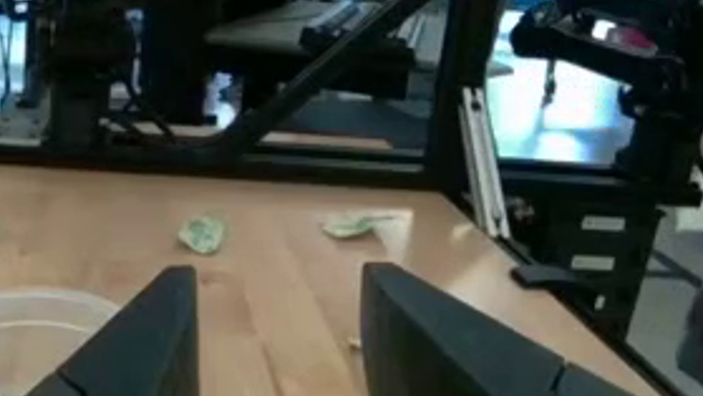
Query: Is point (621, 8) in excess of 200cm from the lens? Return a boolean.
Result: False
